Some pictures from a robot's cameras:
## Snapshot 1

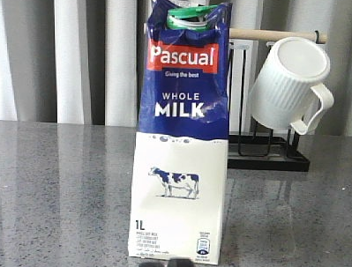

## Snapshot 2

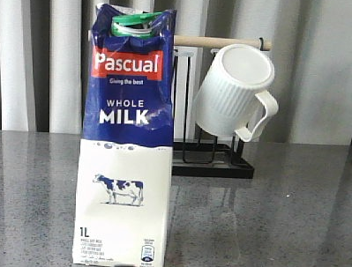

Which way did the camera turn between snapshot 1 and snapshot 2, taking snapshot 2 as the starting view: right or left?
Left
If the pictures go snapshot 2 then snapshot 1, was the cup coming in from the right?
No
